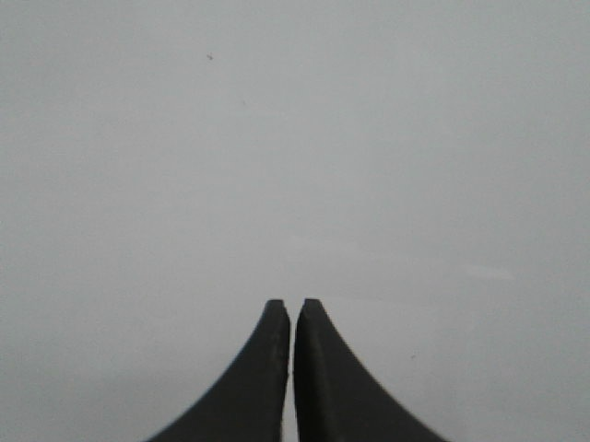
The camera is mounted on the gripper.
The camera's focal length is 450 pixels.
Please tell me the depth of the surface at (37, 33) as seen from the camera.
Roughly 9.8 in.
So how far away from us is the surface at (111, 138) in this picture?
Roughly 9.3 in.
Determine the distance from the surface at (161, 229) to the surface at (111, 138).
Roughly 2.2 in.
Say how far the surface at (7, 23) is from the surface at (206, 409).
Roughly 10.3 in.
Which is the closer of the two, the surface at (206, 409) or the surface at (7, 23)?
The surface at (206, 409).
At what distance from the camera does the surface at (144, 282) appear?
Roughly 8.8 in.
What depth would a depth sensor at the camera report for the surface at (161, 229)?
Roughly 9.0 in.
